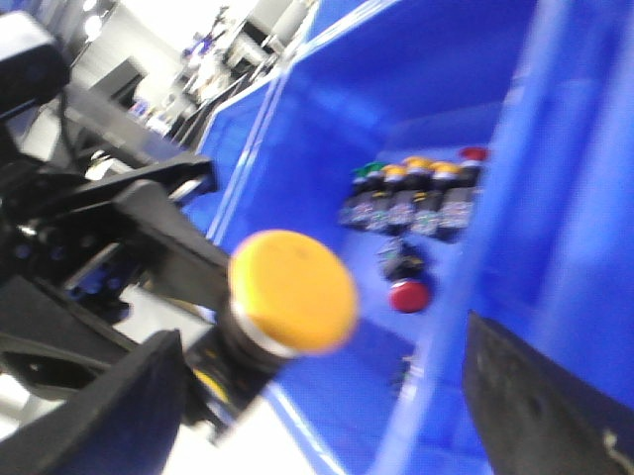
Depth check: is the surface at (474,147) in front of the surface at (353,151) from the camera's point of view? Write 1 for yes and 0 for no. 1
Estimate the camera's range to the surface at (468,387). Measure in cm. 11.6
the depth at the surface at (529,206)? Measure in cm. 20.0
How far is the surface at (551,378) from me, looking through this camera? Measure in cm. 8.5
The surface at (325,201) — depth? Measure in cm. 61.7
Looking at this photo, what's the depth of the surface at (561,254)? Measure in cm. 16.5
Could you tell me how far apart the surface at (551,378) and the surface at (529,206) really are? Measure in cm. 12.8
